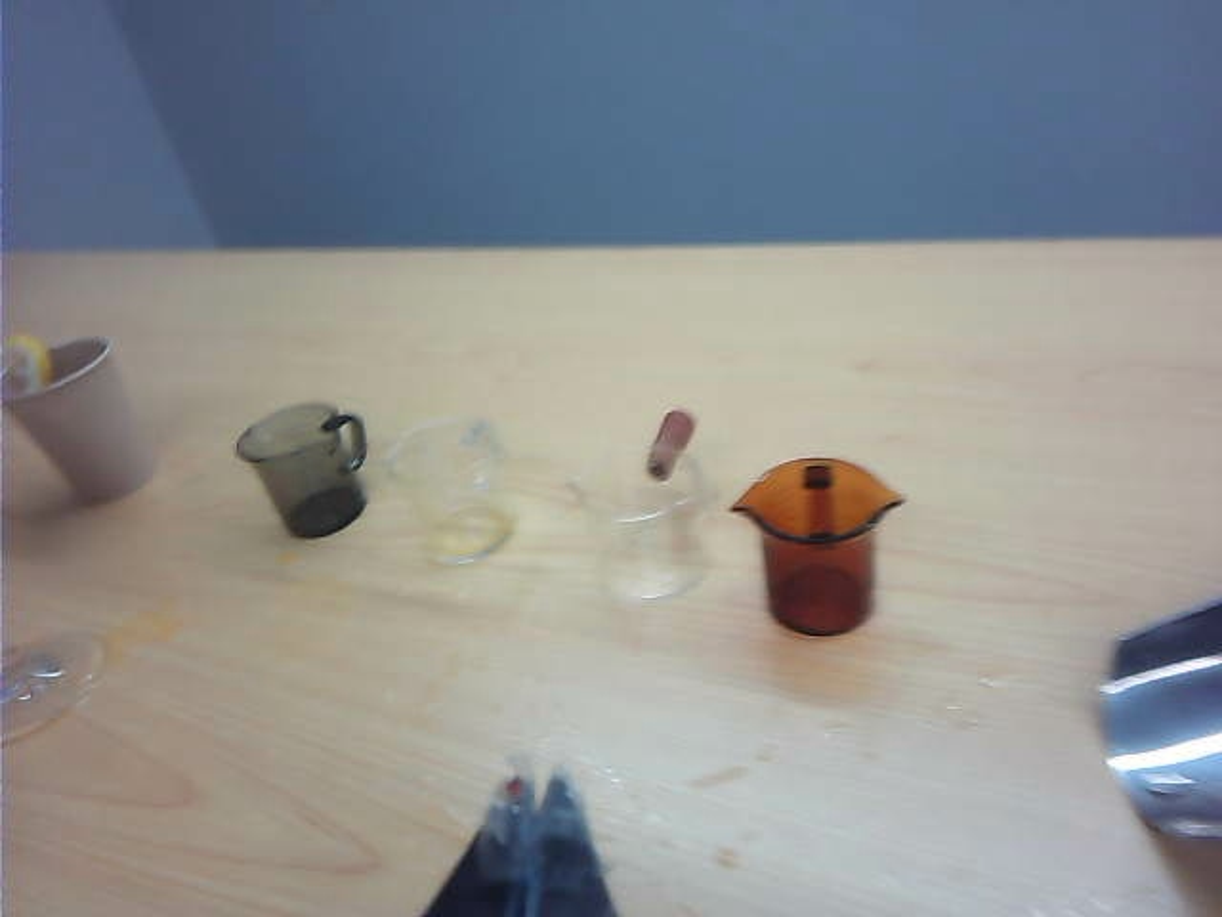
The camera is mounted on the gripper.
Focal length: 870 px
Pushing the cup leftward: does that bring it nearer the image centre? no
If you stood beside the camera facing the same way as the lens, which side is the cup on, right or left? left
